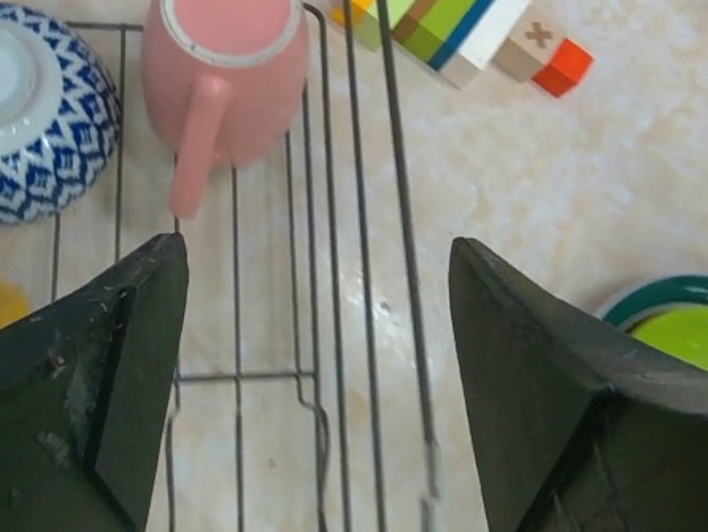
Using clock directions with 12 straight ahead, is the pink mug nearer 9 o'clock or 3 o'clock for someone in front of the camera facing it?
3 o'clock
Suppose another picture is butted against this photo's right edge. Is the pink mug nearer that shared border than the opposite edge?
No
